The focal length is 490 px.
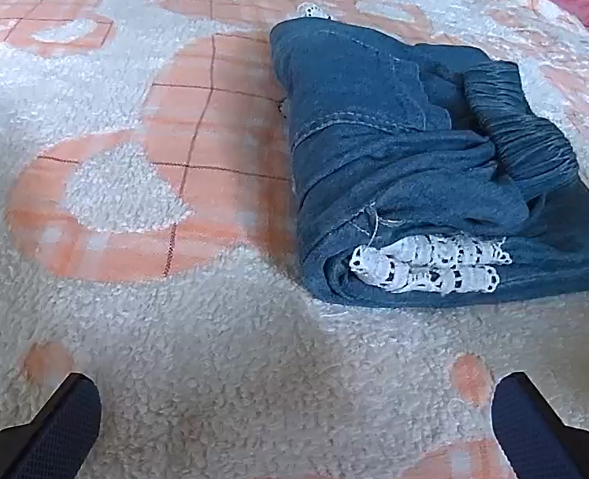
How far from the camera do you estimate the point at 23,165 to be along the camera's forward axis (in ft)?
0.636

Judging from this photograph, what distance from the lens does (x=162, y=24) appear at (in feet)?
1.052

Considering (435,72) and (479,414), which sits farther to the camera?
(435,72)

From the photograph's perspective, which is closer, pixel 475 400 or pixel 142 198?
pixel 475 400

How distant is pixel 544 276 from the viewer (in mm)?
190

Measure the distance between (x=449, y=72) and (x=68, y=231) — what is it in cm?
20.8

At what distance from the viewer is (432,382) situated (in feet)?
0.533

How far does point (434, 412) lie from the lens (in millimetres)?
155

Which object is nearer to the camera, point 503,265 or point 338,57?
point 503,265

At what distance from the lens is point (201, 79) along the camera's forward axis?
27.5cm

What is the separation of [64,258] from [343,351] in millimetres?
106

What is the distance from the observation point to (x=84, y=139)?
8.46 inches

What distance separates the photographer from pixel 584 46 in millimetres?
602

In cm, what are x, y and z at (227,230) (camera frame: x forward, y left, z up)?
(19.1, 2.7, 0.4)

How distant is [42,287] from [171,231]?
0.055m

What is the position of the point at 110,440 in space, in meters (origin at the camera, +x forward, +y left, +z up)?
(0.127, 0.054, -0.059)

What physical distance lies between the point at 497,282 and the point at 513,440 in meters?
0.098

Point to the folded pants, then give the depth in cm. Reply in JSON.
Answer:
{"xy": [442, 172], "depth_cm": 15.7}
